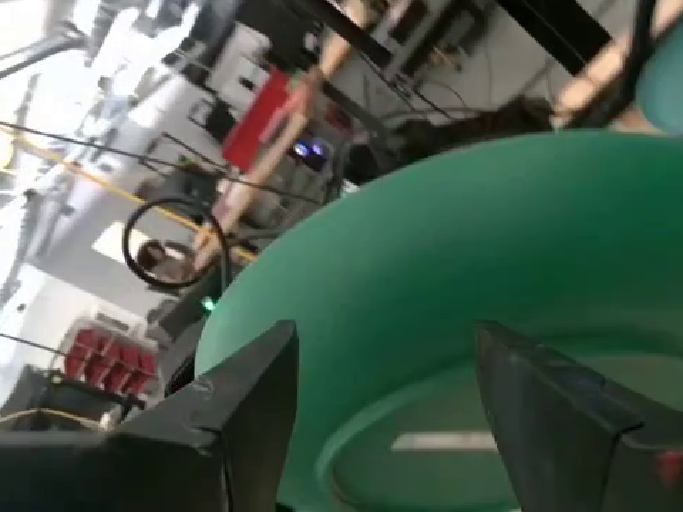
Point (613, 394) vs point (54, 386), which is nearer the lens?
Point (613, 394)

Along the viewing direction, how far away is point (282, 107)?
Roughly 254.0 centimetres

Tell me the distance from the viewpoint to point (653, 76).
Roughly 64.0 centimetres

Depth to point (346, 305), please.
Roughly 12.7 centimetres

depth check: point (410, 322) vs point (409, 78), which is farther
Point (409, 78)

Please give distance of point (282, 107) from point (54, 386).
Roughly 206.0 centimetres

